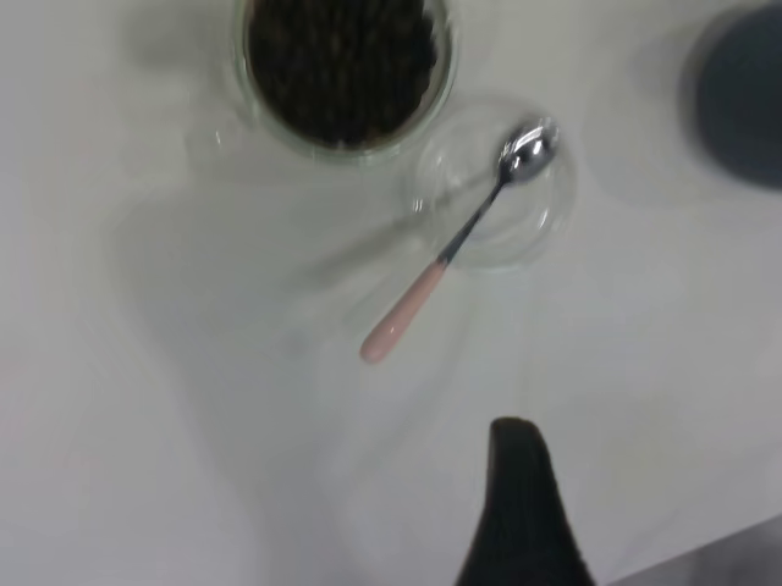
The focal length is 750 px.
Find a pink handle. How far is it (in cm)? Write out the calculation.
Pixel: (392, 326)
Endpoints: (365, 359), (446, 264)
Size in pixels = √((446 − 365)² + (359 − 264)²) = 125 px
Physical size ≈ 7.0 cm
Depth = focal length × physical size ÷ size in pixels = 750 × 7.0 ÷ 125 = 42.0 cm
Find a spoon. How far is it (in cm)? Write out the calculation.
Pixel: (528, 151)
Endpoints: (360, 347), (552, 121)
Size in pixels = √((552 − 360)² + (347 − 121)²) = 297 px
Physical size ≈ 15.9 cm
Depth = focal length × physical size ÷ size in pixels = 750 × 15.9 ÷ 297 = 40.2 cm
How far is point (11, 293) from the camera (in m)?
0.376
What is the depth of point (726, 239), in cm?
42.9
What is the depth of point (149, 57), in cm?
35.4
